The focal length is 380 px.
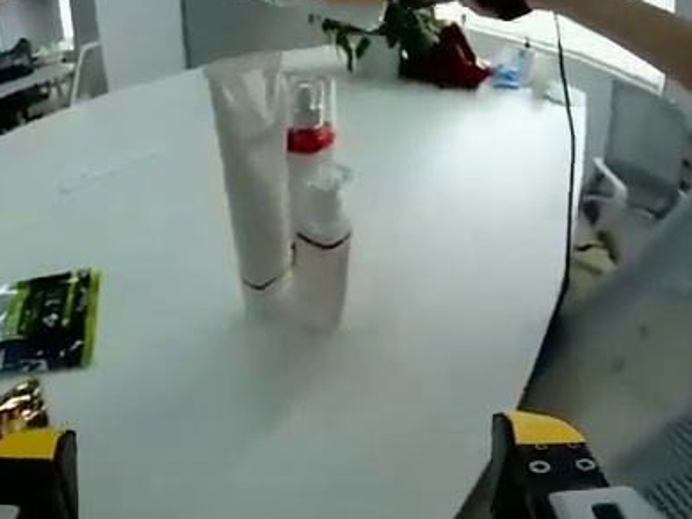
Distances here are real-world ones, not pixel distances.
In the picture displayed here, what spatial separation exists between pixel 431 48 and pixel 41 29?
5335 mm

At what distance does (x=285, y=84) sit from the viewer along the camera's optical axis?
22.3 cm

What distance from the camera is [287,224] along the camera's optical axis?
0.259 meters

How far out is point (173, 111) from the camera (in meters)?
0.699

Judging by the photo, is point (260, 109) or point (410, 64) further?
point (410, 64)

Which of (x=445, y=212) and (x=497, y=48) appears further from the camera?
(x=497, y=48)

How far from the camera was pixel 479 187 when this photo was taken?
483 mm

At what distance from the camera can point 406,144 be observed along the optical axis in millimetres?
578

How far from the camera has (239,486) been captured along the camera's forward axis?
18.0cm

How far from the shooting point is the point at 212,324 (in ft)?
0.890

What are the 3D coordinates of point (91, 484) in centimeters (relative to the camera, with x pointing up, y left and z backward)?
(-14.0, 14.4, -15.7)

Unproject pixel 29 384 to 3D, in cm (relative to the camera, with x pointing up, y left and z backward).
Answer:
(-9.9, 23.0, -19.5)

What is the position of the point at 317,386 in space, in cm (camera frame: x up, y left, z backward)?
(-8.4, 1.7, -24.0)

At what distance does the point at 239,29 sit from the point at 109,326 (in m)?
3.376

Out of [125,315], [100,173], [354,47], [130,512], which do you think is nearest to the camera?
[130,512]

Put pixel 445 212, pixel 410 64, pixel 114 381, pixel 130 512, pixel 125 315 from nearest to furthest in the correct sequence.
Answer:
pixel 130 512
pixel 114 381
pixel 125 315
pixel 445 212
pixel 410 64

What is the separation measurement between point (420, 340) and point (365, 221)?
160 millimetres

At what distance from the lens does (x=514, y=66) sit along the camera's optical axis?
113.7 cm

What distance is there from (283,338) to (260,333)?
1.8 cm

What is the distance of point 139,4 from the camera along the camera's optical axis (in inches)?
78.97

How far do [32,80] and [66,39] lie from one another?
3.017 metres

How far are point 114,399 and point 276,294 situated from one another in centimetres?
14.3

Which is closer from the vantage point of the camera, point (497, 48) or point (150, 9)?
point (497, 48)
